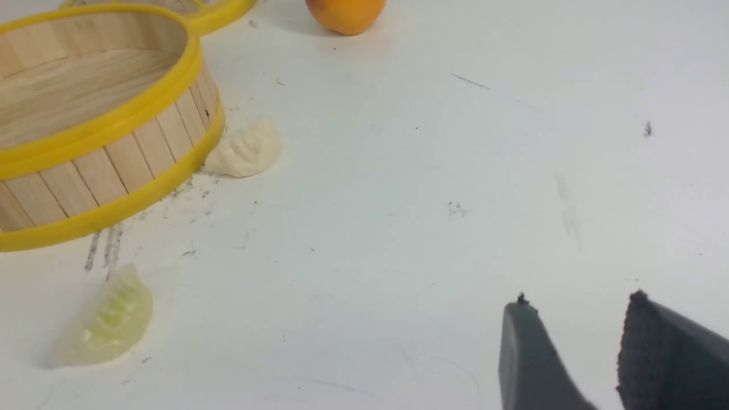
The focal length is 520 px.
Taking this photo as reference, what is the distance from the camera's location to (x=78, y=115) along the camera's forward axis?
0.391 m

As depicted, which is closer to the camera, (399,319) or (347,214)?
(399,319)

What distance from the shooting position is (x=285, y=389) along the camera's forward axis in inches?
9.57

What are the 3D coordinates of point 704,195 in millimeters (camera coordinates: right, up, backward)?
(203, 6, -307)

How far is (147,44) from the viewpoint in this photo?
46.0 cm

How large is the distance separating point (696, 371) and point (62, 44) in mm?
518

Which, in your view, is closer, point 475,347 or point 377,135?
point 475,347

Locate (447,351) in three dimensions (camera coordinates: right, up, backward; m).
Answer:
(0.040, -0.071, -0.249)

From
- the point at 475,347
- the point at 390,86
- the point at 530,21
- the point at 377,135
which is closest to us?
the point at 475,347

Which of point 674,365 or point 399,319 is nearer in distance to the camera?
point 674,365

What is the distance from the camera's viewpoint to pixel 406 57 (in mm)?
473

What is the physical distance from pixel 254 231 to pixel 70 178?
0.111 meters

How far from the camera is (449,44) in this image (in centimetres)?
48.2

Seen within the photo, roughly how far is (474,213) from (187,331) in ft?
0.580

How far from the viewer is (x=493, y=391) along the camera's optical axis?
23.1 cm

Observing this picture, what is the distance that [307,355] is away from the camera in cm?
25.5

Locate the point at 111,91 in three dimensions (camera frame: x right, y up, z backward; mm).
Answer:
(-198, 89, -414)

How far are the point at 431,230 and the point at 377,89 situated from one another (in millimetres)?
172

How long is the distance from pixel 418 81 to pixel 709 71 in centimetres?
22.8

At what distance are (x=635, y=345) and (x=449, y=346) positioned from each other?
15.6cm

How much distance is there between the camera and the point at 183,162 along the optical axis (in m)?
0.363

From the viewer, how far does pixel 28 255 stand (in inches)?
12.95

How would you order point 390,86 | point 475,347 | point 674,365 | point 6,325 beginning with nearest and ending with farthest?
1. point 674,365
2. point 475,347
3. point 6,325
4. point 390,86
